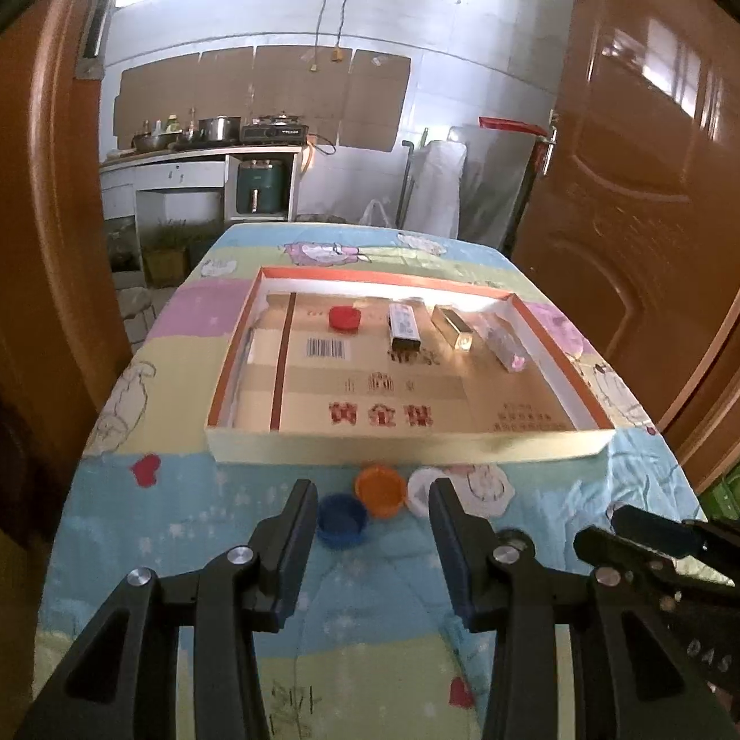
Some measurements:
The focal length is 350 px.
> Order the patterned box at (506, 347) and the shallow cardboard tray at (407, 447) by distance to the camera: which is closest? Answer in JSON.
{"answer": "shallow cardboard tray"}
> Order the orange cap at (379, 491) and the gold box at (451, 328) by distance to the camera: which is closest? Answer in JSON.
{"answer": "orange cap"}
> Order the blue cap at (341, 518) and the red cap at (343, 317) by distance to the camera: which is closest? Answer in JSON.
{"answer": "blue cap"}
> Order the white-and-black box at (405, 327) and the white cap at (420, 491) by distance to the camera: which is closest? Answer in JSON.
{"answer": "white cap"}
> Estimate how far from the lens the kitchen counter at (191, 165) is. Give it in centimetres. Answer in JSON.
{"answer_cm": 117.0}
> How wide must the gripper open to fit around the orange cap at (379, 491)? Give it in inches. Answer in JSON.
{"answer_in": 1.3}
